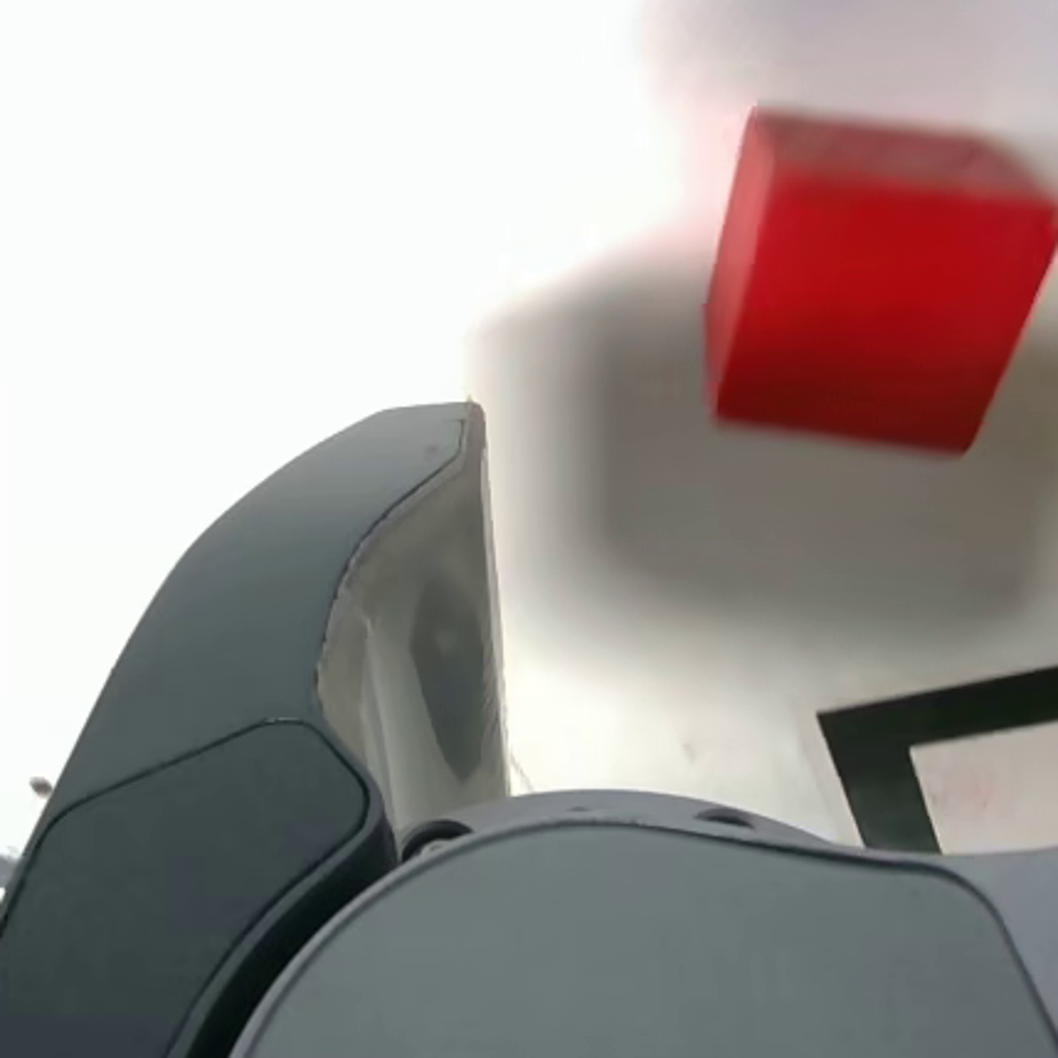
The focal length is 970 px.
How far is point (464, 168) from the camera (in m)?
0.174
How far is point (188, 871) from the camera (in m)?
0.065
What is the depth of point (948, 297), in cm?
13.6
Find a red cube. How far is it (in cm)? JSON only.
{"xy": [884, 255], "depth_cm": 13.4}
